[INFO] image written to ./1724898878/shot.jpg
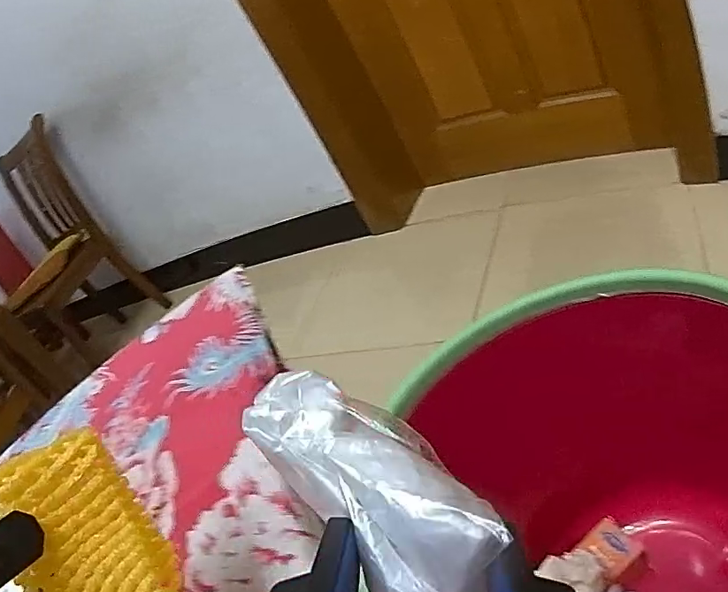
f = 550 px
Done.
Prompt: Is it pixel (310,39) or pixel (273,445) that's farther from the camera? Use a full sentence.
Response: Between pixel (310,39) and pixel (273,445), the greater distance from the camera belongs to pixel (310,39).

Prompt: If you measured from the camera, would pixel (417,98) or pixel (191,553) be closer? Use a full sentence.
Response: Comparing how far pixel (417,98) and pixel (191,553) are from the camera, the nearer is pixel (191,553).

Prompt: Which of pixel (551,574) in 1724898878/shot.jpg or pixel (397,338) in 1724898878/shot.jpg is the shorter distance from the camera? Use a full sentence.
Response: Of pixel (551,574) in 1724898878/shot.jpg and pixel (397,338) in 1724898878/shot.jpg, the one in front from the camera's view is pixel (551,574) in 1724898878/shot.jpg.

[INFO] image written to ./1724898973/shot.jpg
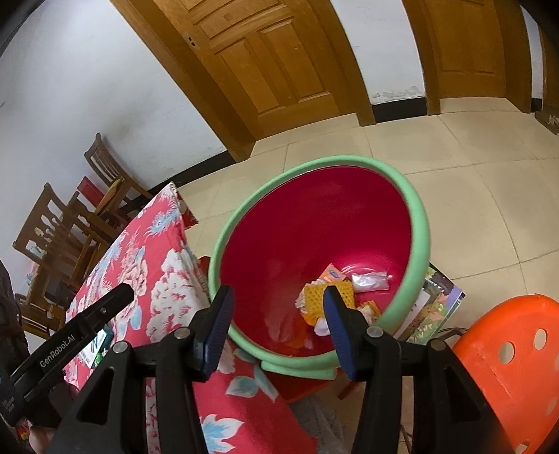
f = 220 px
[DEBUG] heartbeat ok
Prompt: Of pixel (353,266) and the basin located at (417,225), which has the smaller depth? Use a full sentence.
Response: Comparing how far pixel (353,266) and the basin located at (417,225) are from the camera, the nearer is the basin located at (417,225).

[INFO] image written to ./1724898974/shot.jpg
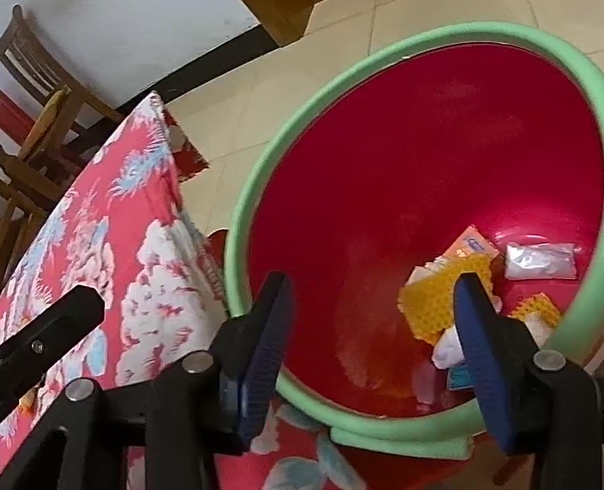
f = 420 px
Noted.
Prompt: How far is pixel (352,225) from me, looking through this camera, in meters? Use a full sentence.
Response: The estimated depth of pixel (352,225) from the camera is 0.35 m.

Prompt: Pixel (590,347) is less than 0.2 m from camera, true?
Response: Yes.

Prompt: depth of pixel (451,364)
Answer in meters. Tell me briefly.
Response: Along the camera's viewing axis, pixel (451,364) is 0.35 m out.

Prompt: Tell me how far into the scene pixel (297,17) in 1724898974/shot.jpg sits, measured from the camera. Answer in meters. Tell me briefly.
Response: Pixel (297,17) in 1724898974/shot.jpg appears at a camera distance of 1.39 m.

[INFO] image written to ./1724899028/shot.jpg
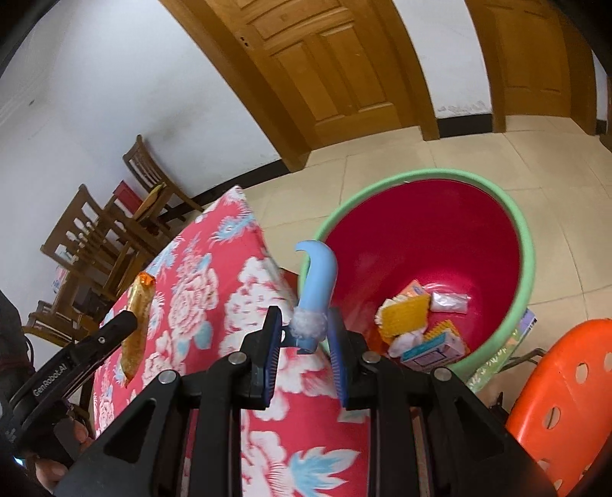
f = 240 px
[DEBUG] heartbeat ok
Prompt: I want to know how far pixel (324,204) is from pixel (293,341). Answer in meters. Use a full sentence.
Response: Taking depth into account, pixel (324,204) and pixel (293,341) are 1.11 m apart.

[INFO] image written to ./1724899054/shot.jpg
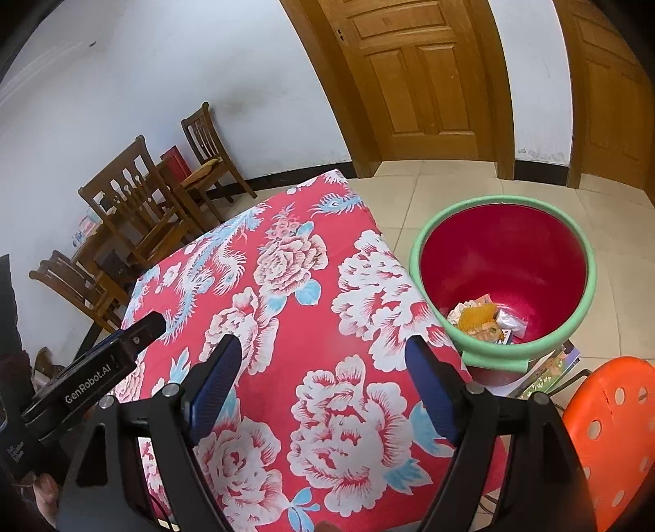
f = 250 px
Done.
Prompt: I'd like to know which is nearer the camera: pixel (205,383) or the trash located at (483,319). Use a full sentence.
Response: Depth-wise, of pixel (205,383) and the trash located at (483,319), the nearer is pixel (205,383).

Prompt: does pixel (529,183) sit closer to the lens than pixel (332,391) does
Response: No.

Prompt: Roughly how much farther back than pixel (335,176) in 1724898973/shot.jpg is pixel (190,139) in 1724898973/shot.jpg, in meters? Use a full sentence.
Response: The distance from the camera to pixel (190,139) in 1724898973/shot.jpg exceeds that to pixel (335,176) in 1724898973/shot.jpg by 1.14 m.

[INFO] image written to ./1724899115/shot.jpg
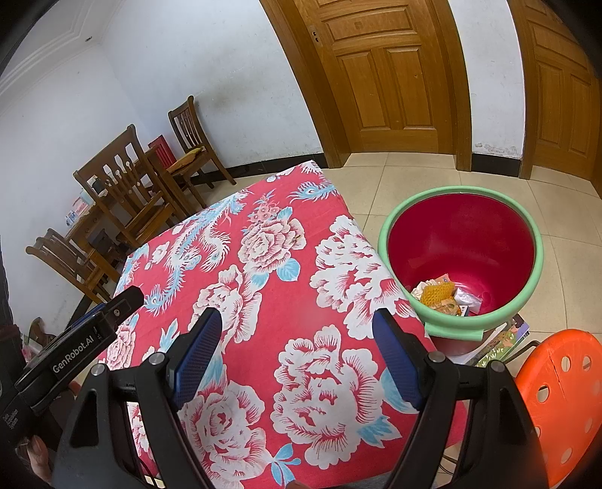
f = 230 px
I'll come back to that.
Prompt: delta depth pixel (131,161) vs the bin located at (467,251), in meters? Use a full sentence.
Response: Subtracting the depth of the bin located at (467,251) from that of pixel (131,161) gives 0.55 m.

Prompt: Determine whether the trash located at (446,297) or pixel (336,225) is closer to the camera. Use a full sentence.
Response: In the comparison between the trash located at (446,297) and pixel (336,225), the closer to the camera is pixel (336,225).

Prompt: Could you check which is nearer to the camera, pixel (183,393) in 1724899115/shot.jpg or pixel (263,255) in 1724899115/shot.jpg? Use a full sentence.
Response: When pixel (183,393) in 1724899115/shot.jpg and pixel (263,255) in 1724899115/shot.jpg are compared by distance to the camera, the closer is pixel (183,393) in 1724899115/shot.jpg.

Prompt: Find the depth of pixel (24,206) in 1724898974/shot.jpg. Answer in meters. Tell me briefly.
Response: Pixel (24,206) in 1724898974/shot.jpg sits 1.19 m from the camera.

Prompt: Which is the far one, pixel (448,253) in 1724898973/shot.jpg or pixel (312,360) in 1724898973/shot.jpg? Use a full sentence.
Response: Checking pixel (448,253) in 1724898973/shot.jpg against pixel (312,360) in 1724898973/shot.jpg, the farther from the camera turns out to be pixel (448,253) in 1724898973/shot.jpg.

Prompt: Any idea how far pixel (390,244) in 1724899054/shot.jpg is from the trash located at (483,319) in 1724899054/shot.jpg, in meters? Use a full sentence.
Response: The real-world distance between pixel (390,244) in 1724899054/shot.jpg and the trash located at (483,319) in 1724899054/shot.jpg is approximately 0.74 m.

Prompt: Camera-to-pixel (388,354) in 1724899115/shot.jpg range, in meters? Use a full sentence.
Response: The camera sees pixel (388,354) in 1724899115/shot.jpg at a depth of 0.09 m.

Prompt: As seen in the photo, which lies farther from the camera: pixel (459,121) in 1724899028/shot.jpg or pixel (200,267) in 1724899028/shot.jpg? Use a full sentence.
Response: When pixel (459,121) in 1724899028/shot.jpg and pixel (200,267) in 1724899028/shot.jpg are compared by camera distance, the farther is pixel (459,121) in 1724899028/shot.jpg.

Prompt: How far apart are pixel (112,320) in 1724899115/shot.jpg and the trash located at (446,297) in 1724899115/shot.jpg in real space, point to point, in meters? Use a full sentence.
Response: The actual distance between pixel (112,320) in 1724899115/shot.jpg and the trash located at (446,297) in 1724899115/shot.jpg is close to 0.50 m.

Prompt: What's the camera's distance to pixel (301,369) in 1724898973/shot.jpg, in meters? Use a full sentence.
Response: The distance between the lens and pixel (301,369) in 1724898973/shot.jpg is 0.16 m.

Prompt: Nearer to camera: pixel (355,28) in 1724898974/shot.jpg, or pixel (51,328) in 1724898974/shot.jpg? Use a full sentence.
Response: Of pixel (355,28) in 1724898974/shot.jpg and pixel (51,328) in 1724898974/shot.jpg, the one in front from the camera's view is pixel (51,328) in 1724898974/shot.jpg.

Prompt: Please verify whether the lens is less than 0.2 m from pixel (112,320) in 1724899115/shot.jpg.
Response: Yes.

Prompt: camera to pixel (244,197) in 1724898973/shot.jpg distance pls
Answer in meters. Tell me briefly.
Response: Pixel (244,197) in 1724898973/shot.jpg lies at roughly 1.26 m from the camera.

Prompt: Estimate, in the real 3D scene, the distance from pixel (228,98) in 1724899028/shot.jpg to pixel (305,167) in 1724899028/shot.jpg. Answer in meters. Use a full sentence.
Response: In the real scene, pixel (228,98) in 1724899028/shot.jpg and pixel (305,167) in 1724899028/shot.jpg are separated by 0.68 m, point to point.

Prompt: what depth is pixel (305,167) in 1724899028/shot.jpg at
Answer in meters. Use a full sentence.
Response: Seen from the camera, pixel (305,167) in 1724899028/shot.jpg lies at a depth of 1.49 m.

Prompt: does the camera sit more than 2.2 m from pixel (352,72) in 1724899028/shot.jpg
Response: No.

